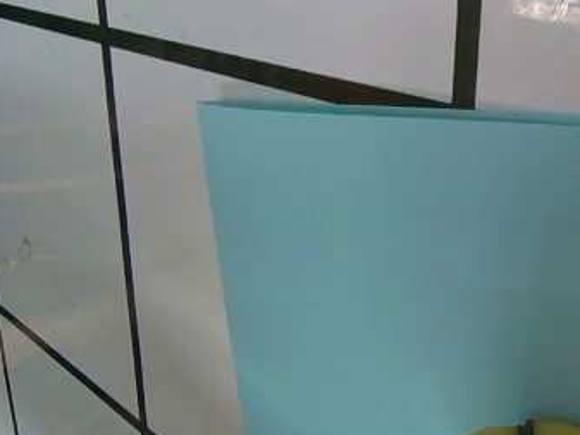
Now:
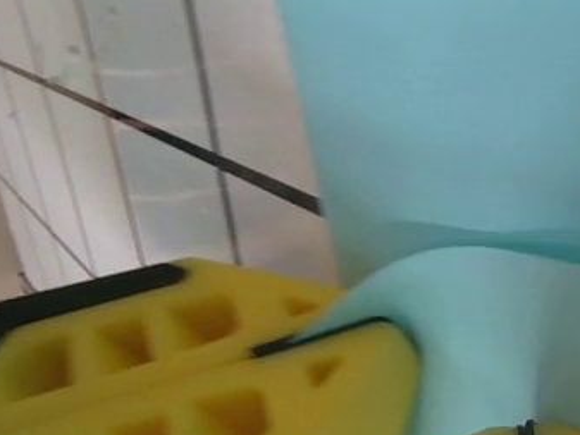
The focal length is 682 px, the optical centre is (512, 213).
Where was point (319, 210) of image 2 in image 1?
out of view
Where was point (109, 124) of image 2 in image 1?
out of view
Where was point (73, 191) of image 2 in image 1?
out of view
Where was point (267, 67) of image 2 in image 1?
[217, 402]
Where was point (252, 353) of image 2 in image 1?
out of view
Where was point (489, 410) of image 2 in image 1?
out of view
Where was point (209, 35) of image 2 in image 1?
[151, 338]
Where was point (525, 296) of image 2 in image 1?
out of view
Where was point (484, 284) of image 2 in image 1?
out of view
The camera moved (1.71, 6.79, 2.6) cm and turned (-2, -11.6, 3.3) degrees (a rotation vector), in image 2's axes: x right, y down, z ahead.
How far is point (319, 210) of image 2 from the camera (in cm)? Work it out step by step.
Same point in image 1: out of view, so can't triangulate
Depth ≈ 13.5 cm
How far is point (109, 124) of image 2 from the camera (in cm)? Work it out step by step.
Same point in image 1: out of view, so can't triangulate
Depth ≈ 23.6 cm
